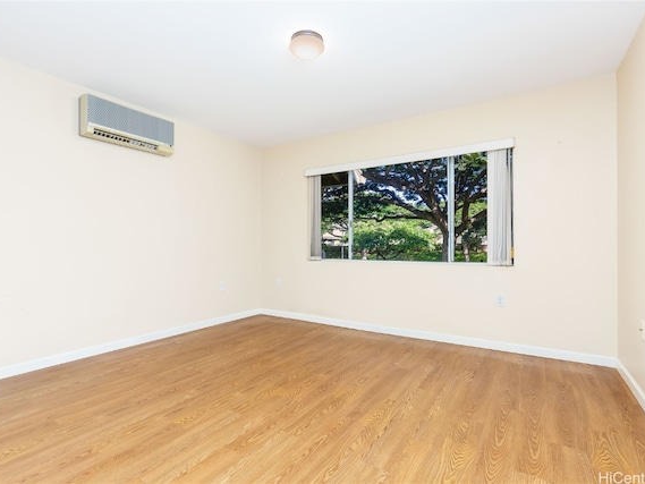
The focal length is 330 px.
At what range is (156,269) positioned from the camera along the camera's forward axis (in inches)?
148

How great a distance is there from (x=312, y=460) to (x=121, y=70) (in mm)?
3231

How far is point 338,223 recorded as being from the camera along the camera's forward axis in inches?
176

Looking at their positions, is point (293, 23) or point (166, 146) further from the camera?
point (166, 146)

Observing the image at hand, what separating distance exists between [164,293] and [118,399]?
170 centimetres

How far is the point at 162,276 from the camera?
12.5 feet

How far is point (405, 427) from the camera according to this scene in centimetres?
187

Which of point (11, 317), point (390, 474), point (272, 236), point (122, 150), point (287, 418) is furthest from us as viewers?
point (272, 236)

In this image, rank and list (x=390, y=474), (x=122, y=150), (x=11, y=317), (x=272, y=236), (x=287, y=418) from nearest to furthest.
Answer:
(x=390, y=474), (x=287, y=418), (x=11, y=317), (x=122, y=150), (x=272, y=236)

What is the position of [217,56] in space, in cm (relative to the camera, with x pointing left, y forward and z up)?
(82, 261, 145)

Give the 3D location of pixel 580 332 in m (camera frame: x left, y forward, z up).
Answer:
(-2.27, 2.88, -0.80)

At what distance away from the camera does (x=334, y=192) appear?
4.50 m

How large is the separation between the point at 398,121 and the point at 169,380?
3.48m

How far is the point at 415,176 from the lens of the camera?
3.84 metres

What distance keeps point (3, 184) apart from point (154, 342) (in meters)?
1.93

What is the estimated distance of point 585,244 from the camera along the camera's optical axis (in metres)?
2.86

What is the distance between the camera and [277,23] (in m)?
2.21

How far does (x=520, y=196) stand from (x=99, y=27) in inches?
144

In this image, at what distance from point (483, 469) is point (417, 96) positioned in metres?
3.05

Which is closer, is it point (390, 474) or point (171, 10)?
point (390, 474)

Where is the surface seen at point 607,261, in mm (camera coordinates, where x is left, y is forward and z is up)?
(-2422, 2781, -164)

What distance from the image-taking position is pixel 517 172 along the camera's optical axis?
10.4ft

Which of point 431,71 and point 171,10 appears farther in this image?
point 431,71
